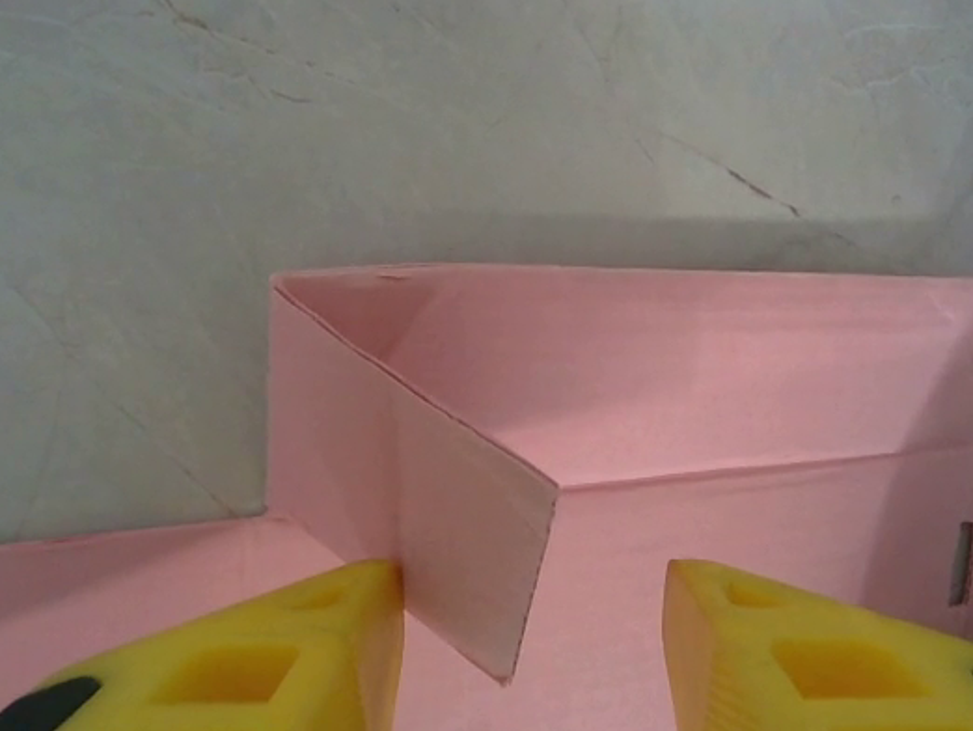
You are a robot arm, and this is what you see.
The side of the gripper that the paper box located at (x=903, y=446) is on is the right.
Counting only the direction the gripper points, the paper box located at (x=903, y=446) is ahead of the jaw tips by 6 centimeters.
